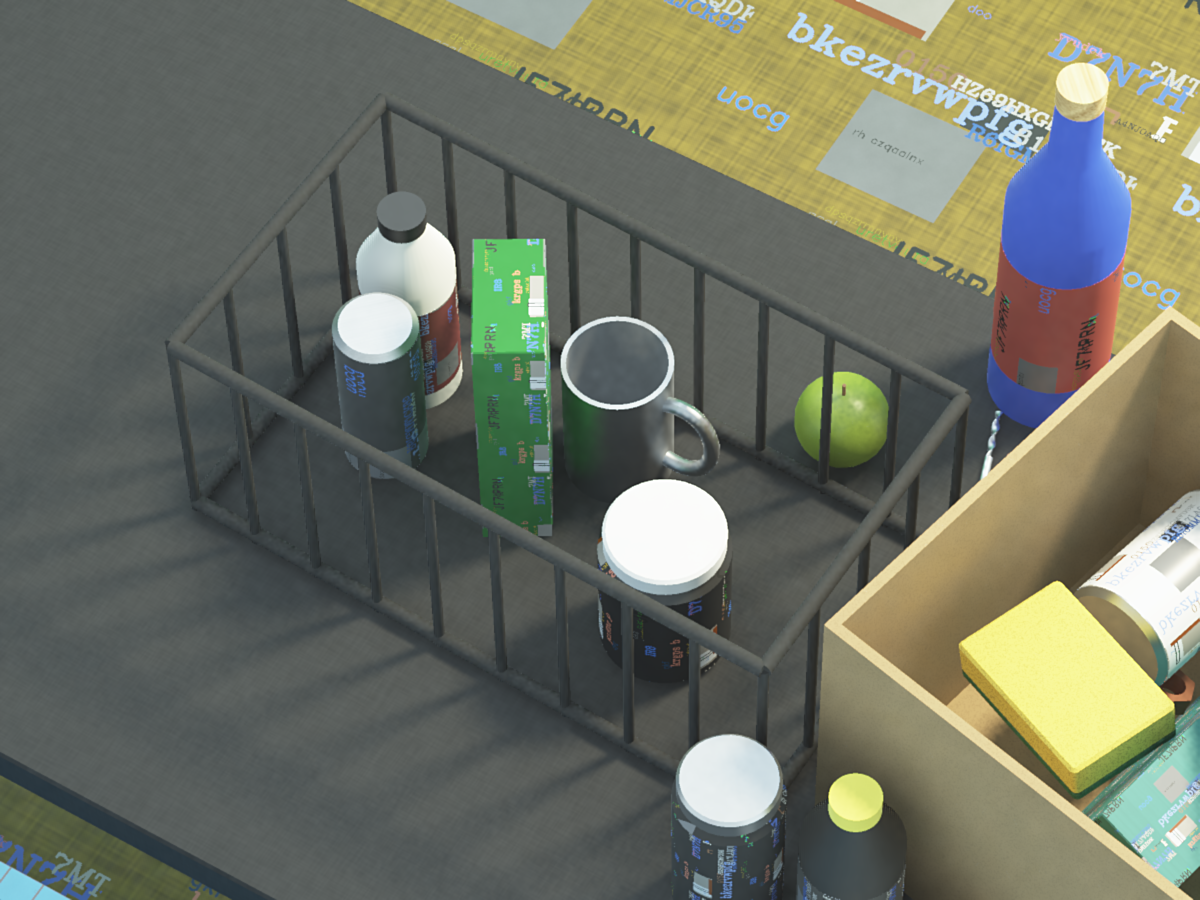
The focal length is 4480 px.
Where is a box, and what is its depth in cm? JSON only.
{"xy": [512, 381], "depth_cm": 264.9}
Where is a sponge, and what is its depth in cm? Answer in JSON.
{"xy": [1067, 690], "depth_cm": 254.1}
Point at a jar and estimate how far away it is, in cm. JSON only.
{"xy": [668, 568], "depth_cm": 263.9}
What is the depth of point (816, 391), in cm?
278.6
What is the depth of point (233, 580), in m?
2.775
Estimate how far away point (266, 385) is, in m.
2.857
